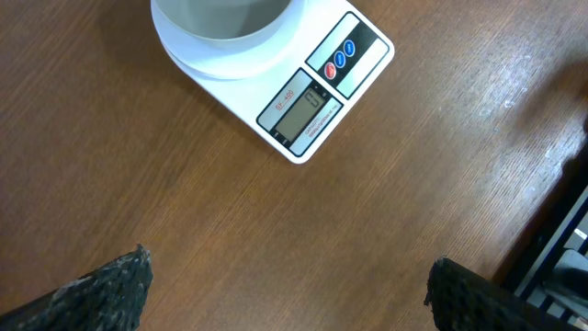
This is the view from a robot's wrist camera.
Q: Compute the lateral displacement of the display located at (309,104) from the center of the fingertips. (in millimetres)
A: right 14 mm
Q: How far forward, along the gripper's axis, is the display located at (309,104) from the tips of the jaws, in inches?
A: around 8 in
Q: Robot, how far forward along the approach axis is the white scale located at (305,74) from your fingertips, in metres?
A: around 0.22 m
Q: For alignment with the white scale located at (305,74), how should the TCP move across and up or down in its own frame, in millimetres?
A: right 10 mm, up 26 mm
